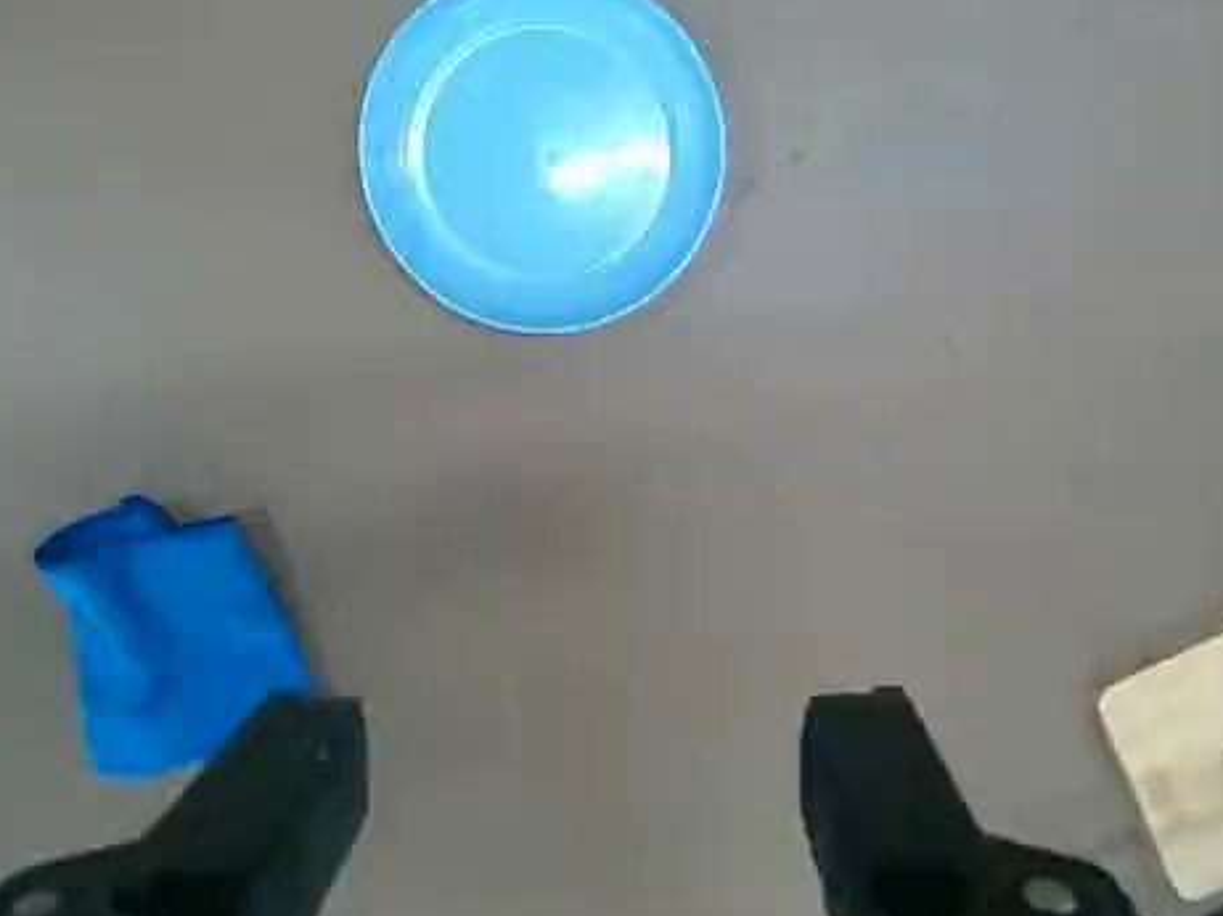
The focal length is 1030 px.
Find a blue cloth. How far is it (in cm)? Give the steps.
Pixel: (181, 628)
Edge pixels: (78, 664), (272, 586)
Size in pixels = √((272 − 78)² + (664 − 586)²) = 209 px
True size ≈ 11.8 cm
Depth = focal length × true size / size in pixels = 1030 × 11.8 / 209 = 58.2 cm
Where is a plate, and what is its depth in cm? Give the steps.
Pixel: (538, 112)
Edge pixels: (361, 148), (724, 148)
Size in pixels = 724 − 361 = 363 px
True size ≈ 19.6 cm
Depth = focal length × true size / size in pixels = 1030 × 19.6 / 363 = 55.6 cm
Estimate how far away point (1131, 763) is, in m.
0.630
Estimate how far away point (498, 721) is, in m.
0.622
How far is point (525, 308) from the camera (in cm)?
57.2
